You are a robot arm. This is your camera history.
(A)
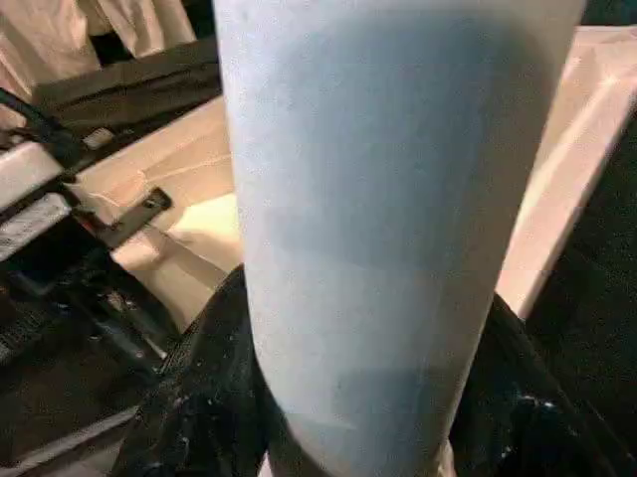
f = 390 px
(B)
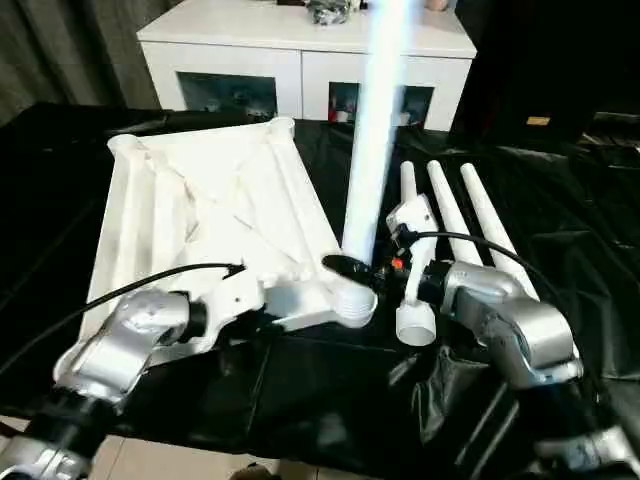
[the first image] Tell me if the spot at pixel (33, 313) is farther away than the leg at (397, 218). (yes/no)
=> yes
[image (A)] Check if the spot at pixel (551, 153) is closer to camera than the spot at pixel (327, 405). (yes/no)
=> no
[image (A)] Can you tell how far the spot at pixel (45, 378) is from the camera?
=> 22.6 cm
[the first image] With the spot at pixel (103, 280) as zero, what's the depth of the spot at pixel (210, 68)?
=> 45.2 cm
